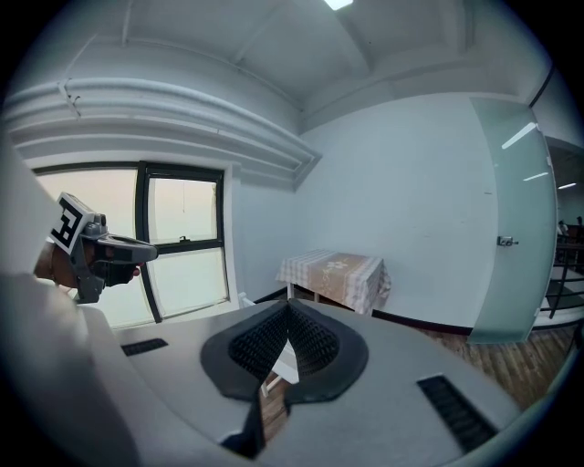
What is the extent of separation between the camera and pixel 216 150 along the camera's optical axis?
1244 millimetres

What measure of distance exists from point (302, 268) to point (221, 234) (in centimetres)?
105.8

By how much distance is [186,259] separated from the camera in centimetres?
133.6

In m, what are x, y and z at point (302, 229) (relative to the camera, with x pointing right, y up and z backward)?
(0.200, 0.028, -2.036)

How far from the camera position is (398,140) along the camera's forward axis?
3.481 ft

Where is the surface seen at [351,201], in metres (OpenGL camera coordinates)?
(0.730, 0.351, -1.503)

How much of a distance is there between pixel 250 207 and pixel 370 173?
1.423 metres

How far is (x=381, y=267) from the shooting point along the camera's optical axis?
1.196 meters

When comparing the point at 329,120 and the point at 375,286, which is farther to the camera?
the point at 329,120

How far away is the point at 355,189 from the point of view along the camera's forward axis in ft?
4.804

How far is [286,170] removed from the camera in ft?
6.516

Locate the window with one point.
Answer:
(182, 245)

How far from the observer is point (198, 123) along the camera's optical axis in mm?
897

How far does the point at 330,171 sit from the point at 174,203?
1.876m

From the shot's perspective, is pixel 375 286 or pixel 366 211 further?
pixel 366 211

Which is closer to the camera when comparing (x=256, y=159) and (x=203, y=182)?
(x=203, y=182)

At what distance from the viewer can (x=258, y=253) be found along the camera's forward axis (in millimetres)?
1689

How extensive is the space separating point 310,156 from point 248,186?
967mm
